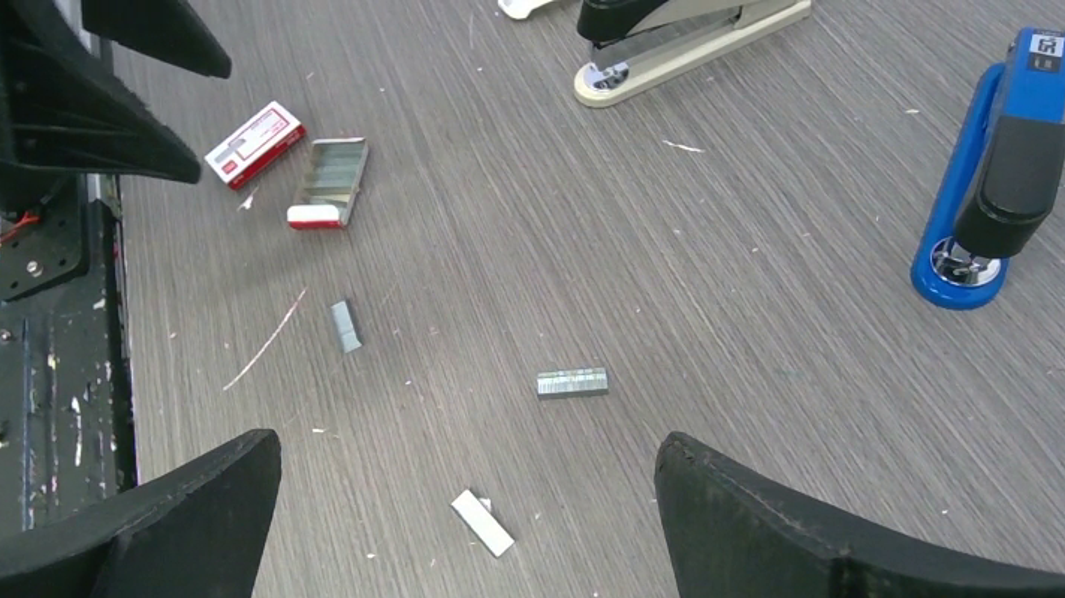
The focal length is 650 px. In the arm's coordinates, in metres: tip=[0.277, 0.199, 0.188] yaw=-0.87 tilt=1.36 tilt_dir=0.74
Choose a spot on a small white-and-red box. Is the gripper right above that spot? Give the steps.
Small white-and-red box: at (274, 127)
Where the gripper would land: (543, 573)
Error right in the picture ≈ -0.175 m
Error up in the picture ≈ 0.312 m
Picture right, in the arm's axes = (cos(yaw), sin(yaw)) = (cos(-0.87), sin(-0.87)) = (0.645, -0.764)
Picture up, in the arm's axes = (-sin(yaw), cos(yaw)) = (0.764, 0.645)
Move = error right × picture right + error up × picture up = -0.175 × (0.645, -0.764) + 0.312 × (0.764, 0.645) = (0.125, 0.335) m
Target = tip + move = (0.277, 0.199) + (0.125, 0.335) = (0.402, 0.534) m
Length of the move = √(0.125² + 0.335²) = 0.358 m
Lined up (within 0.02 m)? 0.358 ≥ 0.02, so no
